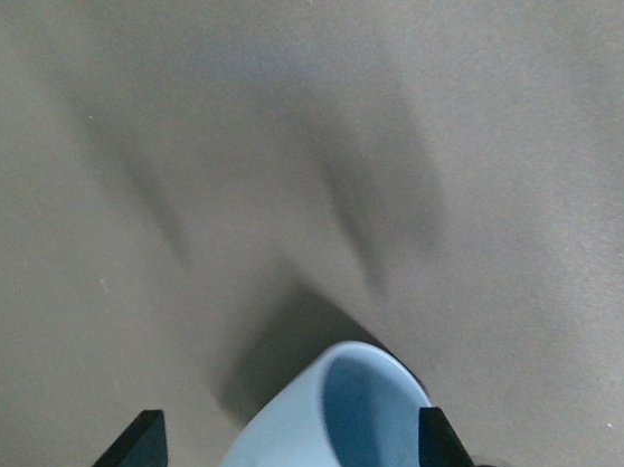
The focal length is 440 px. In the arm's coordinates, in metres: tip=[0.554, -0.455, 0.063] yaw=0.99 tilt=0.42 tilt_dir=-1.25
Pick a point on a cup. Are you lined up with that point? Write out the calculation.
Cup: at (318, 458)
Where the gripper would land: (297, 427)
Error right in the picture: about 0.011 m
Error up in the picture: about -0.005 m
Picture right, in the arm's axes = (cos(yaw), sin(yaw)) = (cos(0.99), sin(0.99)) = (0.549, 0.836)
Picture up, in the arm's axes = (-sin(yaw), cos(yaw)) = (-0.836, 0.549)
Move = error right * picture right + error up * picture up = 0.011 * (0.549, 0.836) + (-0.005) * (-0.836, 0.549) = (0.010, 0.006) m
Target = tip + move = (0.554, -0.455) + (0.010, 0.006) = (0.564, -0.449) m
Distance to move = sqrt(0.010^2 + 0.006^2) = 0.012 m
Lined up (within 0.02 m)? 0.012 < 0.02, so yes
